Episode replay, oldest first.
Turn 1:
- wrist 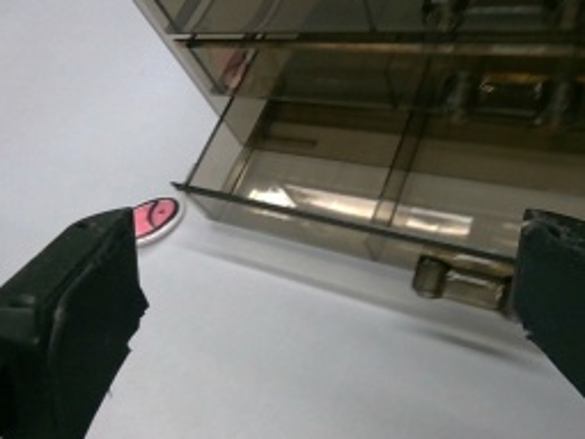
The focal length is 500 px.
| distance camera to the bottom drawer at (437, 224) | 180 millimeters |
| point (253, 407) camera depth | 174 millimeters |
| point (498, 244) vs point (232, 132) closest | point (498, 244) |
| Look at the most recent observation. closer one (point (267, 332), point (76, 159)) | point (267, 332) |
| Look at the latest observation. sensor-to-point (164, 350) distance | 197 millimeters |
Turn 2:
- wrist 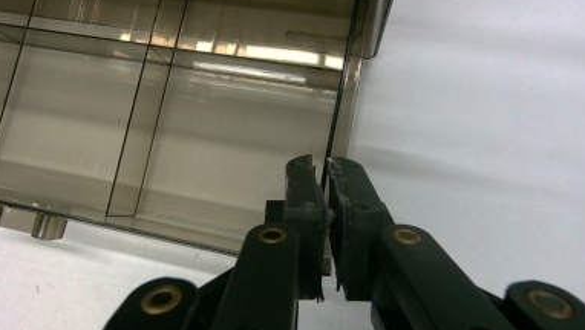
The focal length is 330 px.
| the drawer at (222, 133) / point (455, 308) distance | 106 millimeters |
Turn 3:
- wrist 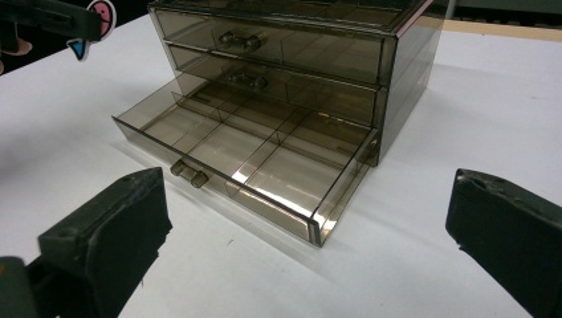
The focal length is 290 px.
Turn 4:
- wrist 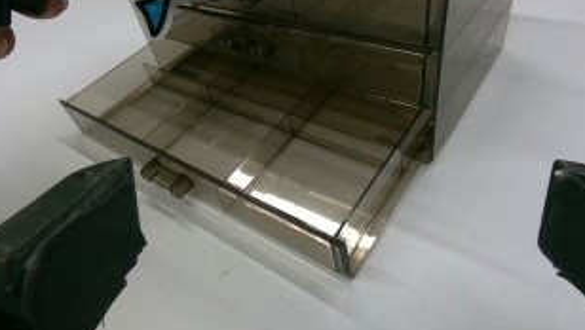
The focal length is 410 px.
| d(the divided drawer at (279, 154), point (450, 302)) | 124 millimeters |
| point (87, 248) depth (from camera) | 67 millimeters |
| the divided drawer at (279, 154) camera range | 251 millimeters |
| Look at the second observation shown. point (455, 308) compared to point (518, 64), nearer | point (455, 308) |
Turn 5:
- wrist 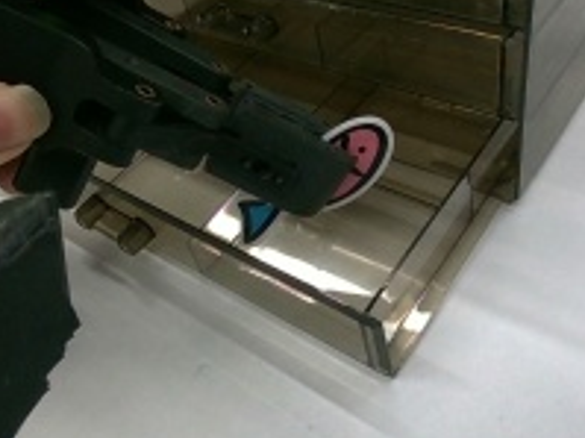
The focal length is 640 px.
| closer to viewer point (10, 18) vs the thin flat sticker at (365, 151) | point (10, 18) |
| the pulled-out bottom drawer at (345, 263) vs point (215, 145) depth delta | 55 millimeters |
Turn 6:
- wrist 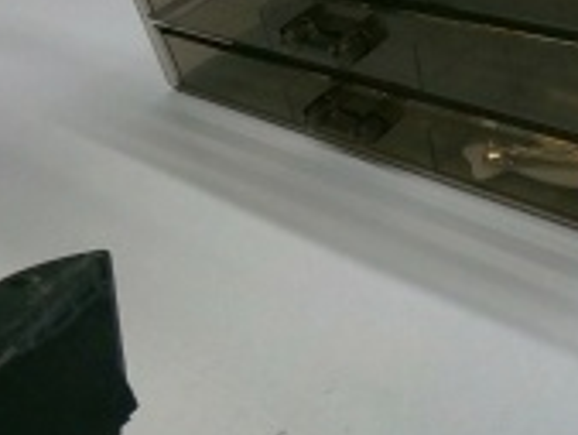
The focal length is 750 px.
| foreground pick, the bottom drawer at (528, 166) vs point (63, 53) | the bottom drawer at (528, 166) |
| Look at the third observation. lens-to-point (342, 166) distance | 230 millimeters |
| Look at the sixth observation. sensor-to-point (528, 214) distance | 242 millimeters |
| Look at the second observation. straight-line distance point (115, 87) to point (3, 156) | 58 millimeters |
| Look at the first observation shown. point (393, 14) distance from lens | 128 millimeters |
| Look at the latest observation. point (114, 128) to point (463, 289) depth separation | 126 millimeters |
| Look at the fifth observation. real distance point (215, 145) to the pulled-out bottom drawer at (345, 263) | 75 millimeters |
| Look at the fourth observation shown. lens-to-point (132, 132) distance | 293 millimeters |
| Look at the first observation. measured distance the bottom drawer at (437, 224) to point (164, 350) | 115 millimeters |
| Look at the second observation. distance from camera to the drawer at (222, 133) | 135 millimeters |
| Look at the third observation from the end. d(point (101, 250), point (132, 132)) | 239 millimeters |
